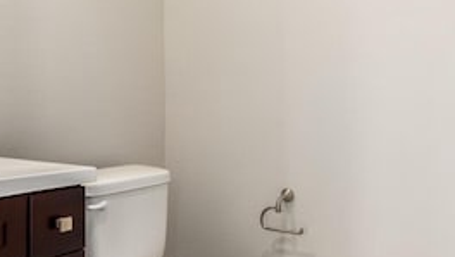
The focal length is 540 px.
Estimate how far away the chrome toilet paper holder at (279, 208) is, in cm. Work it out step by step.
Opposite edges: (282, 188), (282, 234)
Real span ≈ 17.0 cm
Span in the image = 234 − 188 = 46 px
Depth = focal length × real span / span in the image = 540 × 17.0 / 46 = 199.6 cm
